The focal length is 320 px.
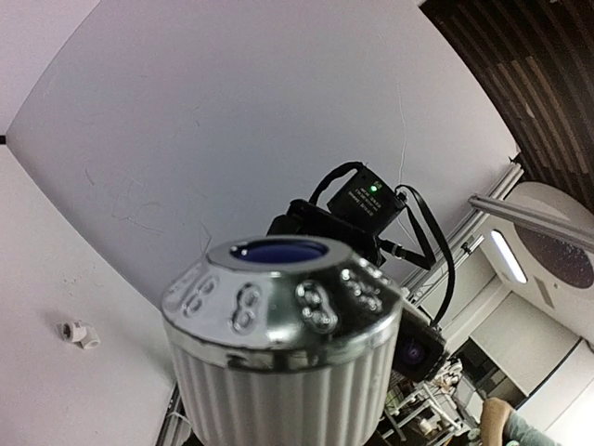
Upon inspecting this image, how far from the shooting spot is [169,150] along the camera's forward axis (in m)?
0.655

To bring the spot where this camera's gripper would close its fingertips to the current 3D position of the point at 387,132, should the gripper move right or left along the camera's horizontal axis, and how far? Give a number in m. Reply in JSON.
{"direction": "right", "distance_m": 0.222}

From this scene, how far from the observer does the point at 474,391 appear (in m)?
2.269

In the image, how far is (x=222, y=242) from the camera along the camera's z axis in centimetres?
70.7

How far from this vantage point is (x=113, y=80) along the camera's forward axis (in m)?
0.606

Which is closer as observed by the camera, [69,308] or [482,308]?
[69,308]

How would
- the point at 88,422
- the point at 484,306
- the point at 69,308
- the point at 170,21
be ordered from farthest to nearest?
the point at 484,306
the point at 170,21
the point at 69,308
the point at 88,422

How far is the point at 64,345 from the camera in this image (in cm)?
40.0

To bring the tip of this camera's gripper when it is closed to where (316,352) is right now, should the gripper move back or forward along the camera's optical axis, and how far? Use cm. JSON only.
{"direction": "back", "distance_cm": 4.5}

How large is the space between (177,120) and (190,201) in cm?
18.2

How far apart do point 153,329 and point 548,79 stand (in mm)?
2355

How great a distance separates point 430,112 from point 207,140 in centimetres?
51.5

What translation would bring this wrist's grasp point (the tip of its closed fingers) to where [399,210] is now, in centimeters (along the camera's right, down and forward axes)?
(9.9, -5.8, 18.0)

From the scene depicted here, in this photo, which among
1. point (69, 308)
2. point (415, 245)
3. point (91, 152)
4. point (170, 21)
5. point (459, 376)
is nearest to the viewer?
point (69, 308)

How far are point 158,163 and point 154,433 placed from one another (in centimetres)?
54.4

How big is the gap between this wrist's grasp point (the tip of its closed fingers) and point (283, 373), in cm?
5.3

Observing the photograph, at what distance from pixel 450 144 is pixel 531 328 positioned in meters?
5.254

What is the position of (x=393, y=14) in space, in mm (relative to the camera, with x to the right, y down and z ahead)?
(243, -473, 607)

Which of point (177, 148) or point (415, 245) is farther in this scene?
point (415, 245)

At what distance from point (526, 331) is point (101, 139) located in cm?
587.9

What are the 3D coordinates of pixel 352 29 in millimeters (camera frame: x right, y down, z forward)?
(142, -421, 614)

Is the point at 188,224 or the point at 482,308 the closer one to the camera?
the point at 188,224

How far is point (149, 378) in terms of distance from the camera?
0.503 m

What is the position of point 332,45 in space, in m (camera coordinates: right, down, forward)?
(0.096, -0.376, 0.622)

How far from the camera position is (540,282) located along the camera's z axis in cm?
324.2

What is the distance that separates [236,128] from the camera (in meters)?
0.655

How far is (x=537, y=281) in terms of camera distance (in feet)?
10.820
